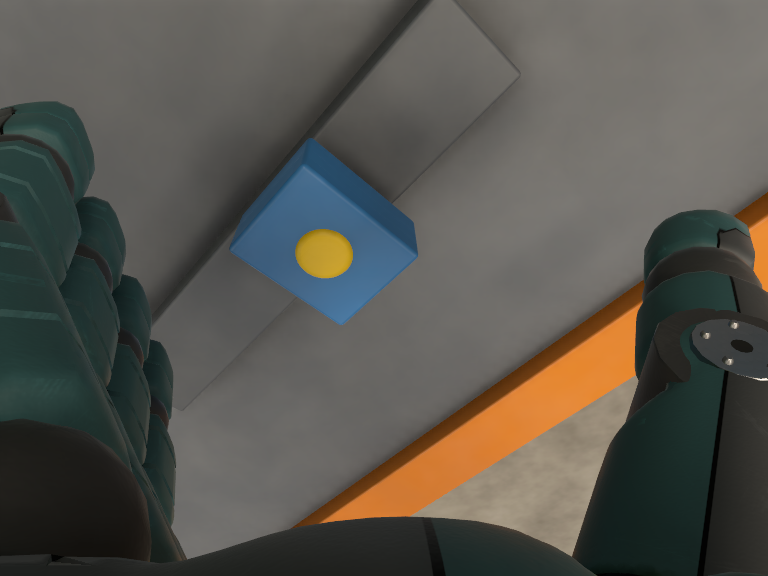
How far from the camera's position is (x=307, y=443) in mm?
404

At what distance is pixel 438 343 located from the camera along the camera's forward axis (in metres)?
0.349

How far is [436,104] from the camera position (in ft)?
0.774

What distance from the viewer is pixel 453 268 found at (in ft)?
1.036

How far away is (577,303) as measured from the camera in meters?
0.333

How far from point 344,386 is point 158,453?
218 millimetres

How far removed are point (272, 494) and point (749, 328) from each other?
15.77 inches

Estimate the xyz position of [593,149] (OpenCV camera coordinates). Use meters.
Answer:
(0.107, -0.071, 0.276)

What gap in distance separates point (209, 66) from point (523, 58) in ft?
0.476

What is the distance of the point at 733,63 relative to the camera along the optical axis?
253mm

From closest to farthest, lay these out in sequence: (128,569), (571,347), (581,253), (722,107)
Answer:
(128,569), (722,107), (581,253), (571,347)

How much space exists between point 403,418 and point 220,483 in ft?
0.531

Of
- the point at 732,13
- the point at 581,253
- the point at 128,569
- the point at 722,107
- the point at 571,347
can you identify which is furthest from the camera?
the point at 571,347

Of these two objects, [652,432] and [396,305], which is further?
[396,305]

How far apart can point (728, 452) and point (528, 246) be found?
22.7 cm

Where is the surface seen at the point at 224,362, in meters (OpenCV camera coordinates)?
(-0.095, 0.044, 0.321)

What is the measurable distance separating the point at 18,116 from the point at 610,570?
15.8 cm

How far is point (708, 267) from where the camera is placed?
0.140 metres

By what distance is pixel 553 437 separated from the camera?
1.760 meters

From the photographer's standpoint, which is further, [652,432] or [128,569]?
[652,432]

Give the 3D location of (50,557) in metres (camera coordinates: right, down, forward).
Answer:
(-0.026, 0.021, 0.042)

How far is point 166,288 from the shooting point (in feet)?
1.049
